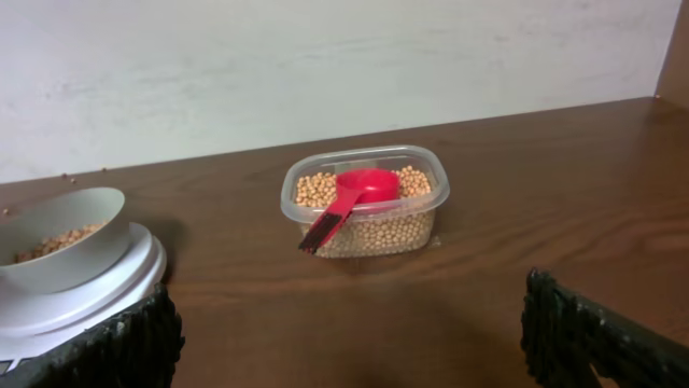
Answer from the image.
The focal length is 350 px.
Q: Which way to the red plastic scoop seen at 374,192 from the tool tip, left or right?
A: right
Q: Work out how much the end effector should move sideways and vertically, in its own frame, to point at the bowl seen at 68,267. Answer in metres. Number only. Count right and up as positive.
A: -0.231, -0.108
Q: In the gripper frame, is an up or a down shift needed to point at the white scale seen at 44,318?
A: down
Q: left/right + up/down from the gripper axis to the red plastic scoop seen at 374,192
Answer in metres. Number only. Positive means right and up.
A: 0.028, -0.062
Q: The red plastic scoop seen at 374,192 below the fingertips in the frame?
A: no
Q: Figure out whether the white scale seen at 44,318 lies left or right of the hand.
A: left
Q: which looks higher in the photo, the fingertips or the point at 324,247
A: the point at 324,247
